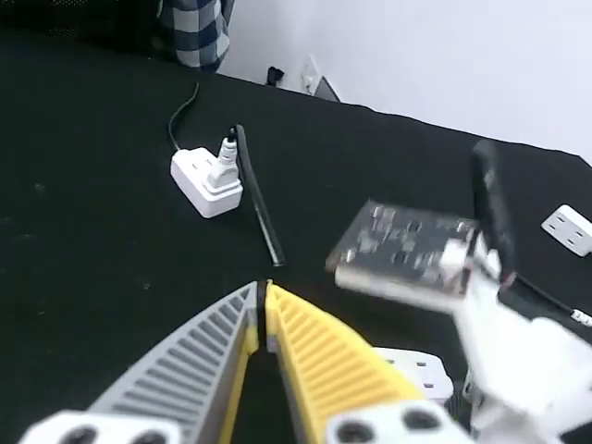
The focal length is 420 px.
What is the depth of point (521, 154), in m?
0.537
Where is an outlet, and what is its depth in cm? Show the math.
Pixel: (569, 227)
Edges: (561, 244), (583, 217)
Apparent size = √((583 - 561)² + (244 - 217)²) = 35 px
True size ≈ 3.6 cm
Depth = focal length · true size / apparent size = 420 · 3.6 / 35 = 43.2 cm
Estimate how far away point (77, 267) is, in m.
0.218
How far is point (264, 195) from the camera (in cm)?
31.0
